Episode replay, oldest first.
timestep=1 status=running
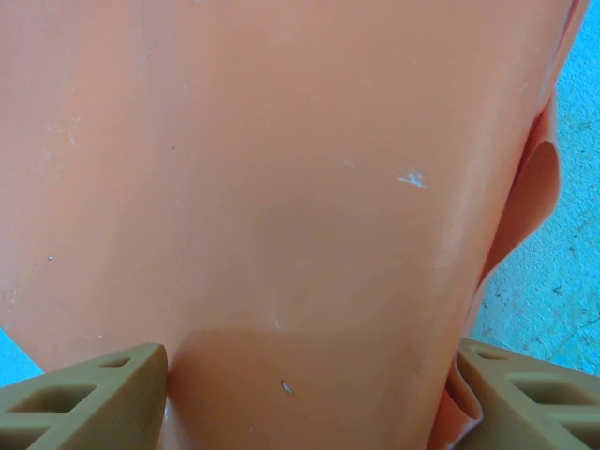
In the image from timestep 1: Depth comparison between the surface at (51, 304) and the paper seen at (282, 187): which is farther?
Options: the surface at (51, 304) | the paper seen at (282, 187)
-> the surface at (51, 304)
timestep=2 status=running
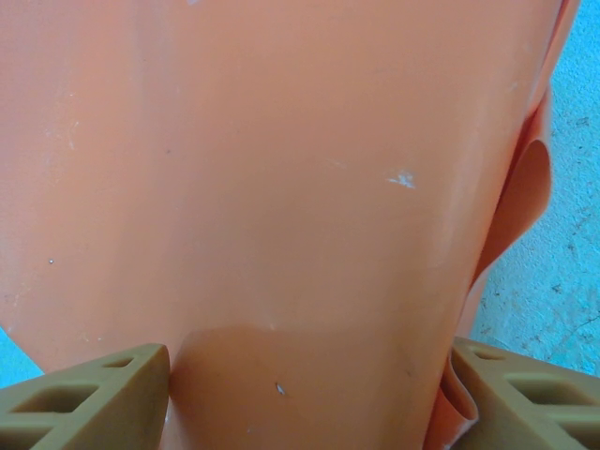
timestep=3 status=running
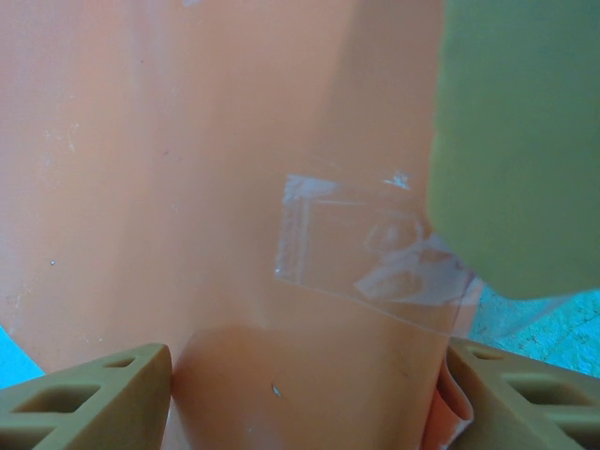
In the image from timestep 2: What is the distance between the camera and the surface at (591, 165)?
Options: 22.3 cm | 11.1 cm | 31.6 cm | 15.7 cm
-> 11.1 cm
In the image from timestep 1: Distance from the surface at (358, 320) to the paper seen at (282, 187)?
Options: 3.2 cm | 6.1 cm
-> 3.2 cm
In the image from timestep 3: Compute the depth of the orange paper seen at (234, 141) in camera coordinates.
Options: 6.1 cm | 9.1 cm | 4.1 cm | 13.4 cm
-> 9.1 cm
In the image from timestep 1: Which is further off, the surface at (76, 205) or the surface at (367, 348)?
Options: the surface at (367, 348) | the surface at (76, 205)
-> the surface at (76, 205)
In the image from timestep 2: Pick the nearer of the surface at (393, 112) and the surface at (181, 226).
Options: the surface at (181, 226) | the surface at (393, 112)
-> the surface at (393, 112)
